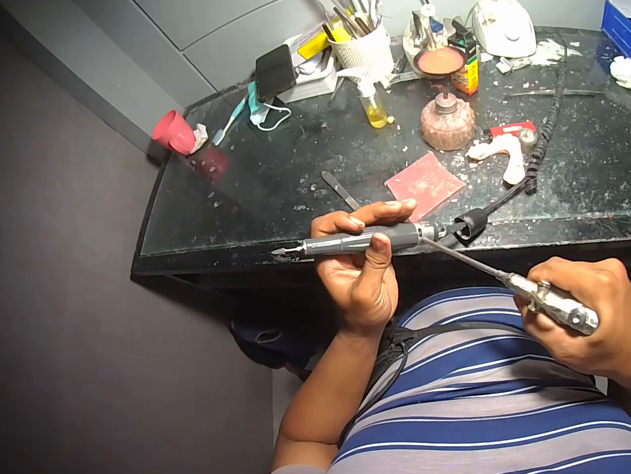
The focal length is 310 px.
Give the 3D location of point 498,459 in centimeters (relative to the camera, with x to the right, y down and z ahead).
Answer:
(13.4, 17.3, 16.3)

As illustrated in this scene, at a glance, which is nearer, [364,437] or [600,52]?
[364,437]

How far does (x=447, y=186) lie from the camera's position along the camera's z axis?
14.87 inches

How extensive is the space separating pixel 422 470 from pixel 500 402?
10.4cm

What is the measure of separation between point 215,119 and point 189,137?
0.080 metres

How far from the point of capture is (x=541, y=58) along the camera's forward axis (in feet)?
1.258

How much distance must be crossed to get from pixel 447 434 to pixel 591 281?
174 millimetres

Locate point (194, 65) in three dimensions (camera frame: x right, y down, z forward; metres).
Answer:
(-0.328, -0.436, 0.674)

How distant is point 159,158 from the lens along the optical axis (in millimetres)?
756

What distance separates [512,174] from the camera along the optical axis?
332mm

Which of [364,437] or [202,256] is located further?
[202,256]

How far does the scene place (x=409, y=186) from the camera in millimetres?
402

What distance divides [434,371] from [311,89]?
1.665 feet

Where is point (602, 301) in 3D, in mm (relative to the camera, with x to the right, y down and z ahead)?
(190, 42, 139)

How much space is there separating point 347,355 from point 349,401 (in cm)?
7.3

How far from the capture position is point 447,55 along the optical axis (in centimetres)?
34.1

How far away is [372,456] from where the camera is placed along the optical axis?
0.715 ft

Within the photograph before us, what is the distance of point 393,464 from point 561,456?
0.140 m

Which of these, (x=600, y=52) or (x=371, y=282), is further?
(x=600, y=52)

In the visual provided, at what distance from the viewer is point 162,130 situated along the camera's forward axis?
599 millimetres

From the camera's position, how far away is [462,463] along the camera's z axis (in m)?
0.176
